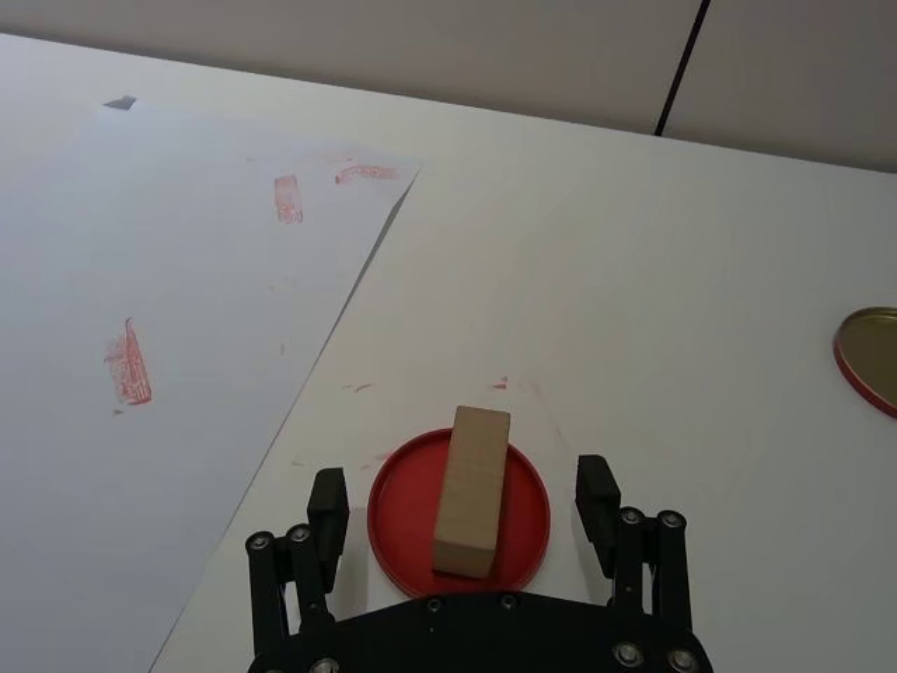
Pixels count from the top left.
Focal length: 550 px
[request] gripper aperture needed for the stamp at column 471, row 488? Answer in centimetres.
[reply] 1.7 cm
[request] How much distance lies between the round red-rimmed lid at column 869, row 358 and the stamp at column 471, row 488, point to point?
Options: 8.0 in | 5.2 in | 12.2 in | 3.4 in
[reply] 8.0 in
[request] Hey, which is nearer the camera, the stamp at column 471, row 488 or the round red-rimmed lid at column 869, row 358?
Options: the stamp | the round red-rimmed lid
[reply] the stamp
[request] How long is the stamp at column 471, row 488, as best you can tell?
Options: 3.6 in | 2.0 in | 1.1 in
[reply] 2.0 in
